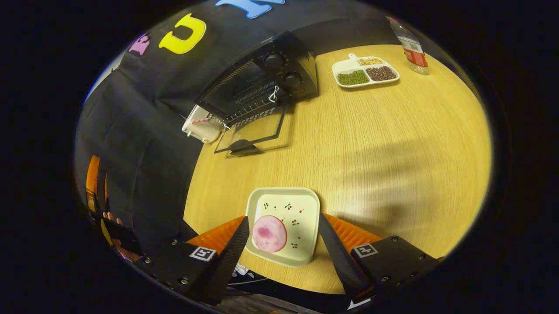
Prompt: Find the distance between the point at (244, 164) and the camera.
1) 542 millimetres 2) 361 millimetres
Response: 2

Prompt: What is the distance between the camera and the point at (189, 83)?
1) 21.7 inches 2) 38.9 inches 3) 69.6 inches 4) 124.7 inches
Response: 1

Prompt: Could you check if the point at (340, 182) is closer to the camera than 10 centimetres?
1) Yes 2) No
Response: 2

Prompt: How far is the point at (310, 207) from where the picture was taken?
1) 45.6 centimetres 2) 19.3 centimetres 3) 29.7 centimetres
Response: 2

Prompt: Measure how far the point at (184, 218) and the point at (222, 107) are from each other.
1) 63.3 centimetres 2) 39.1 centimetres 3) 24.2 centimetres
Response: 1

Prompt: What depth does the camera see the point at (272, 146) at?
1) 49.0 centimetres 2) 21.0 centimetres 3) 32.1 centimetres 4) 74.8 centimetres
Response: 3

